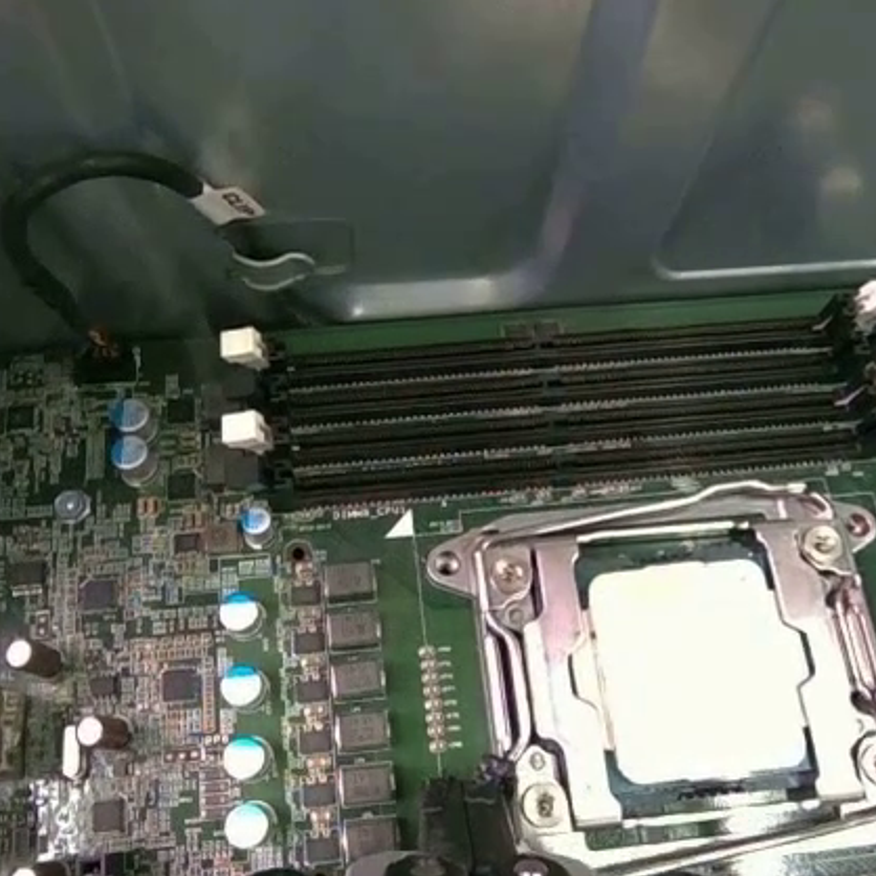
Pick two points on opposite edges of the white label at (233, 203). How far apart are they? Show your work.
Physical size ≈ 1.1 cm
Opposite edges: (199, 211), (254, 199)
Size in the image = √((254 − 199)² + (211 − 199)²) = 56 px
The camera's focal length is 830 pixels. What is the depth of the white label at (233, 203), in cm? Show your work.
Depth = focal length × physical size ÷ size in the image = 830 × 1.1 ÷ 56 = 16.3 cm
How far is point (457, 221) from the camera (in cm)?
18.0
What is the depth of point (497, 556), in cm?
18.1
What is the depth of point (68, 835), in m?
0.164
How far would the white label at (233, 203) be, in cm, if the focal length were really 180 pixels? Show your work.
Depth = focal length × physical size ÷ size in the image = 180 × 1.1 ÷ 56 = 3.5 cm
